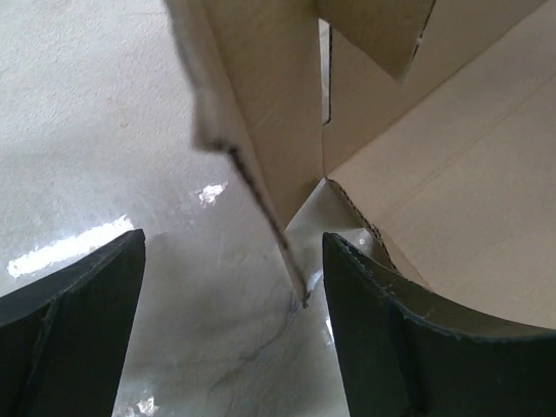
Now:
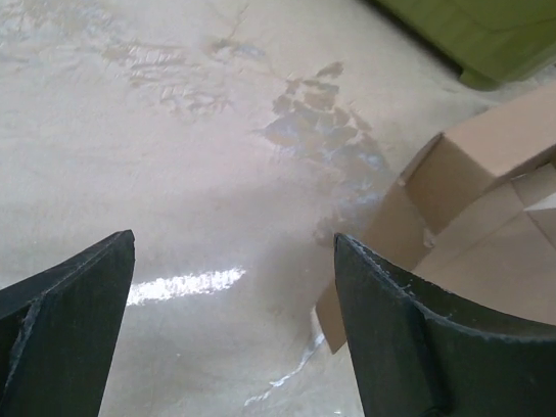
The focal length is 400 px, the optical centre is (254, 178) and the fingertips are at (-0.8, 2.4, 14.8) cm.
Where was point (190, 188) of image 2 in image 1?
[79, 105]
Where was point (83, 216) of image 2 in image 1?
out of view
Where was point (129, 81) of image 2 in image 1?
out of view
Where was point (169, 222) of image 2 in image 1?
[55, 164]
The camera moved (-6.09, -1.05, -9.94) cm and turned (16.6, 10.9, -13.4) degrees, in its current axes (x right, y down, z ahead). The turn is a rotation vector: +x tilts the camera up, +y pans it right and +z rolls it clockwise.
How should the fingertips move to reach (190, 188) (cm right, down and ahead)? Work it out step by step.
Same point in image 1: (79, 105)
Lens distortion: small
Corrected for the turn = (79, 105) rotated by (-16.6, -10.9, 13.4) degrees = (-4, 169)
Shift in x = -4 - 190 = -194 px
Pixels from centre = -4 - 254 = -258 px
Depth = (focal length · move right - pixels from centre · move ahead) / shift = (400 · (-6.09) - (-258) · (-9.94)) / (-194) = (-2436 - 2564.52) / (-194) = -5000.52 / (-194) = 25.8 cm
Right of the camera = (x - centre x) · depth / focal length = (190 - 254) · 25.8 / 400 = -4.1 cm
Down from the camera = (y - centre y) · depth / focal length = (188 - 178) · 25.8 / 400 = 0.6 cm
From the fingertips = (right, down, depth) - fingertips = (-4.1, 0.6, 25.8) - (-0.8, 2.4, 14.8) = (-3.3, -1.8, 11.0) cm
Is that point where the fingertips would close? no
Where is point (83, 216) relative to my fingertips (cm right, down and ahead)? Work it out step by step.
Same point in image 1: out of view, so can't triangulate
Depth by eye ≈ 22.7 cm
Right of the camera = (x - centre x) · depth / focal length = (83 - 254) · 22.7 / 400 = -9.7 cm
Down from the camera = (y - centre y) · depth / focal length = (216 - 178) · 22.7 / 400 = 2.2 cm
From the fingertips = (right, down, depth) - fingertips = (-9.7, 2.2, 22.7) - (-0.8, 2.4, 14.8) = (-8.9, -0.2, 7.9) cm
Is that point where the fingertips would close? no
